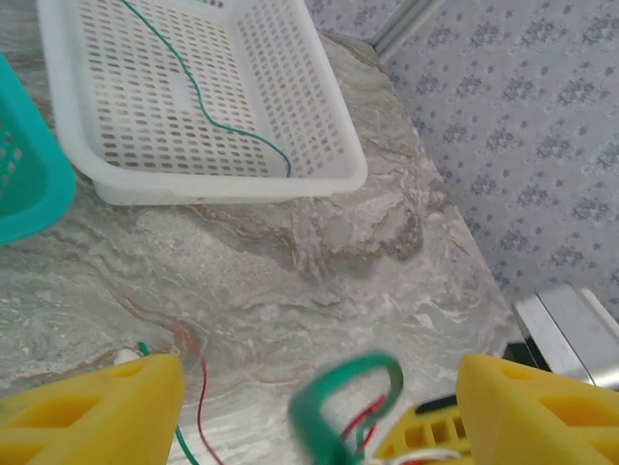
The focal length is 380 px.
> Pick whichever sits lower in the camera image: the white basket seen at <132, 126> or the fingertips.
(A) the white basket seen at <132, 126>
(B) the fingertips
(B)
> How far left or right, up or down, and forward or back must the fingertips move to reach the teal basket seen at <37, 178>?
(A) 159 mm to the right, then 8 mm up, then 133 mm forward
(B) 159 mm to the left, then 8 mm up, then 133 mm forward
(B)
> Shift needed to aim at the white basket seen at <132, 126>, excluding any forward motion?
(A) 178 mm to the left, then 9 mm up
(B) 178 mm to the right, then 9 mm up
(A)
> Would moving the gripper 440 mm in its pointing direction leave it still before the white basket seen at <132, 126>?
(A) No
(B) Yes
(A)
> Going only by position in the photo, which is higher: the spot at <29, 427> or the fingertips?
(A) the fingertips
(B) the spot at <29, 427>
(A)
